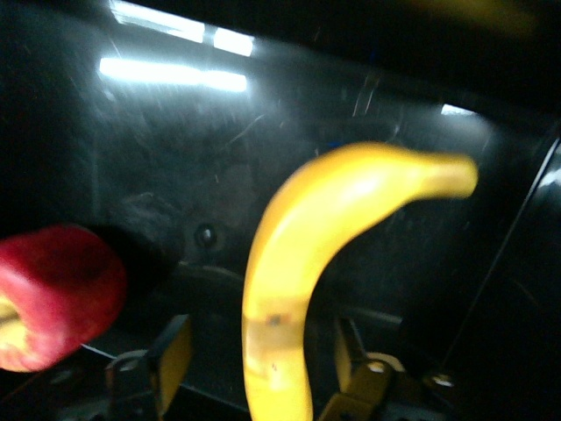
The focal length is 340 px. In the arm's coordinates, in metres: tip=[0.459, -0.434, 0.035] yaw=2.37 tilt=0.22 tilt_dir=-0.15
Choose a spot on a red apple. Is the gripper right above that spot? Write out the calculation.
Red apple: at (53, 298)
Spot straight below the gripper: (261, 342)
Error right in the image ~ -0.091 m
Error up in the image ~ 0.027 m
Image right, in the arm's axes = (cos(yaw), sin(yaw)) = (cos(2.37), sin(2.37)) = (-0.717, 0.697)
Image up, in the arm's axes = (-sin(yaw), cos(yaw)) = (-0.697, -0.717)
Move = error right * image right + error up * image up = -0.091 * (-0.717, 0.697) + 0.027 * (-0.697, -0.717) = (0.046, -0.083) m
Goal = tip + move = (0.459, -0.434) + (0.046, -0.083) = (0.505, -0.517) m
Distance to move = sqrt(0.046**2 + (-0.083)**2) = 0.095 m
Lined up (within 0.02 m)? 0.095 >= 0.02, so no
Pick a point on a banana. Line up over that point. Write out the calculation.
Banana: at (298, 254)
Spot straight below the gripper: (261, 342)
Error right in the image ~ 0.019 m
Error up in the image ~ 0.046 m
Image right, in the arm's axes = (cos(yaw), sin(yaw)) = (cos(2.37), sin(2.37)) = (-0.717, 0.697)
Image up, in the arm's axes = (-sin(yaw), cos(yaw)) = (-0.697, -0.717)
Move = error right * image right + error up * image up = 0.019 * (-0.717, 0.697) + 0.046 * (-0.697, -0.717) = (-0.046, -0.020) m
Goal = tip + move = (0.459, -0.434) + (-0.046, -0.020) = (0.413, -0.454) m
Distance to move = sqrt((-0.046)**2 + (-0.020)**2) = 0.050 m
Already lined up (within 0.02 m)? 0.050 >= 0.02, so no
